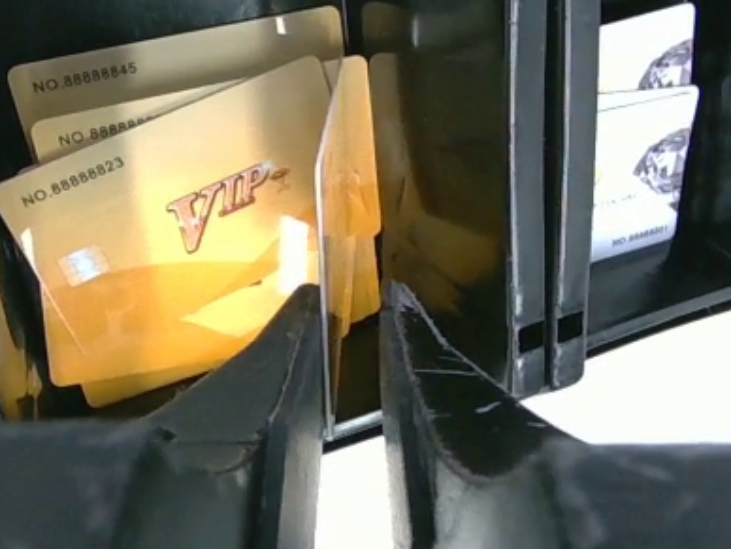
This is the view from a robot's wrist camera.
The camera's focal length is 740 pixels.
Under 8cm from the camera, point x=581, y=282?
no

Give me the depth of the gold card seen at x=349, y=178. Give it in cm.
Depth: 21cm.

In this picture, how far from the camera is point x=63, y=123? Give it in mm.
Its depth is about 168mm.

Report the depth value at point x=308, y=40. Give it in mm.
Approximately 191mm.

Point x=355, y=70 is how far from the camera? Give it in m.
Depth: 0.19m.

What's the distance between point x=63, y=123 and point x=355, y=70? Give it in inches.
Around 3in.

